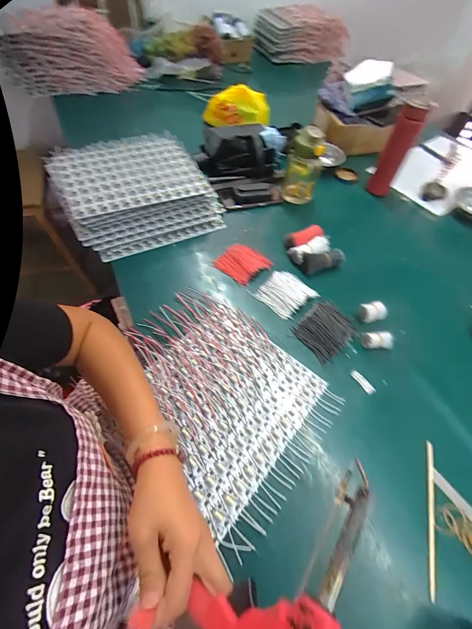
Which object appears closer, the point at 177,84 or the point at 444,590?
the point at 444,590

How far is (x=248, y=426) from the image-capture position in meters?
0.46

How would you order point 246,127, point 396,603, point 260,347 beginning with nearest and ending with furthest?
point 396,603 → point 260,347 → point 246,127

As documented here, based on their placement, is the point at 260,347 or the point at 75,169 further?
the point at 75,169

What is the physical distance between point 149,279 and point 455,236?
2.499 ft

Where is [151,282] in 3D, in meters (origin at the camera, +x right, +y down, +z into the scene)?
(-0.171, -0.066, 0.610)

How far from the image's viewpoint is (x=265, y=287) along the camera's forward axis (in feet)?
2.03

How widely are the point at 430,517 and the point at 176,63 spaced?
1412mm

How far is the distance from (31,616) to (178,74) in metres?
1.37

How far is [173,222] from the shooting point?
2.221ft

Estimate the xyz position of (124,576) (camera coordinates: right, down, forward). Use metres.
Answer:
(-0.109, 0.255, 0.292)

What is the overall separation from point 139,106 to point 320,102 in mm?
642

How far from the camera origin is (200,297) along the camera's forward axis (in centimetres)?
59.3

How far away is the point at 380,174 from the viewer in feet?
2.82

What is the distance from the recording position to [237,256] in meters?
0.66

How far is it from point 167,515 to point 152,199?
57.6 cm

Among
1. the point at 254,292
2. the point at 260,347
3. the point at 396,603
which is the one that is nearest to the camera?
the point at 396,603

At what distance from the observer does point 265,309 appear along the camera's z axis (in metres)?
0.60

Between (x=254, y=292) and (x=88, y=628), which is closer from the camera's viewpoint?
(x=88, y=628)

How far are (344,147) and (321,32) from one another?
27.75 inches

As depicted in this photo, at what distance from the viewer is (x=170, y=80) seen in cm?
107.5

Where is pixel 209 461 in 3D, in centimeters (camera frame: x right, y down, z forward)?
(-3.7, 21.0, 42.8)

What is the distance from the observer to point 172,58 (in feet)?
3.49
